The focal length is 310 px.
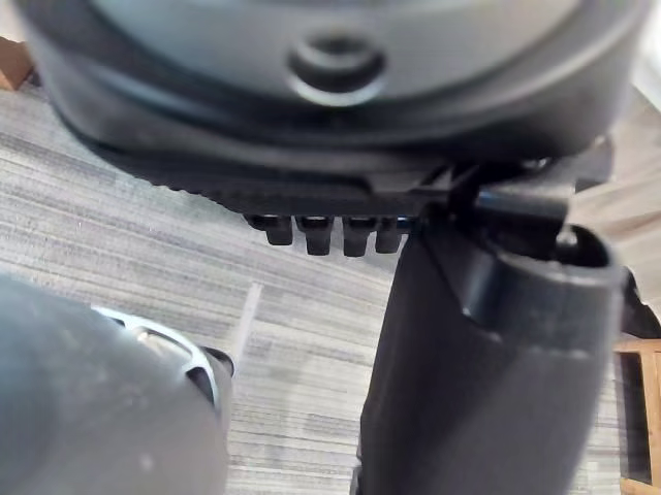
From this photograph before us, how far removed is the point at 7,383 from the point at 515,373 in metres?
0.097

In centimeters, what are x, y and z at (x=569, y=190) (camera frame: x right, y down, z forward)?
(3.8, -1.3, 5.2)

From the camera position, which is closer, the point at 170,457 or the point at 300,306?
the point at 170,457

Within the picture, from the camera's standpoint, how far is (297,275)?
648 millimetres

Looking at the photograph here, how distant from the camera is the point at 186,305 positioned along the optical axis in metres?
0.561

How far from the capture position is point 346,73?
1.78 inches

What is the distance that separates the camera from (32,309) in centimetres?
8.2

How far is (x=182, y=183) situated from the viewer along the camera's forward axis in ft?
0.208

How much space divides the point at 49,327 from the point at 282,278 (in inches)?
22.00

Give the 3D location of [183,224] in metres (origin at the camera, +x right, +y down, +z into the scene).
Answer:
(-0.302, -0.075, 0.574)

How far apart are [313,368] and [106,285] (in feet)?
1.320

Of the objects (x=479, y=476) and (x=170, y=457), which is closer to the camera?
(x=479, y=476)

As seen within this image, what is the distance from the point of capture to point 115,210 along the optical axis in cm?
53.6

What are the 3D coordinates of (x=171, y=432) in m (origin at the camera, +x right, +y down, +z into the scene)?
(-0.058, 0.056, 0.103)

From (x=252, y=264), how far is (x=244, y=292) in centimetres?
5.7

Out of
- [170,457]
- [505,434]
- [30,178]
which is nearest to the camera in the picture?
[505,434]

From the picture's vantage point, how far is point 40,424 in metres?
0.066

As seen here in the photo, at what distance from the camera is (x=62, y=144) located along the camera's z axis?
1.704ft

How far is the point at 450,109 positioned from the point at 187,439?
0.438ft

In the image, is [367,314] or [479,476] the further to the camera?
[367,314]

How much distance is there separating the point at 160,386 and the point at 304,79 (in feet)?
0.360

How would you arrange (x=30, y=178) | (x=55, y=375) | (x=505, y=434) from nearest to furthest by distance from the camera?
1. (x=505, y=434)
2. (x=55, y=375)
3. (x=30, y=178)

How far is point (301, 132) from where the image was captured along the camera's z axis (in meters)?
0.050
